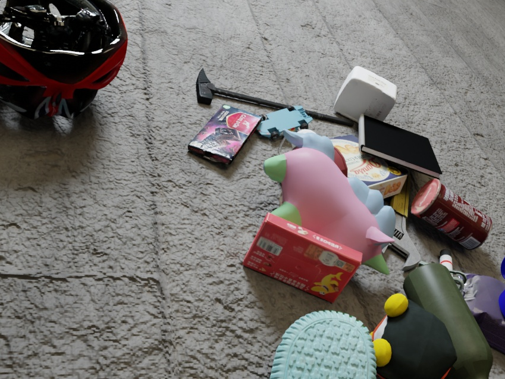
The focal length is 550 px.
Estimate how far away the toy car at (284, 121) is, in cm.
98.4
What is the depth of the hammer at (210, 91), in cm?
105.0
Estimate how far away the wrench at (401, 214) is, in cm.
94.0
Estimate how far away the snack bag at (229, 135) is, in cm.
89.9
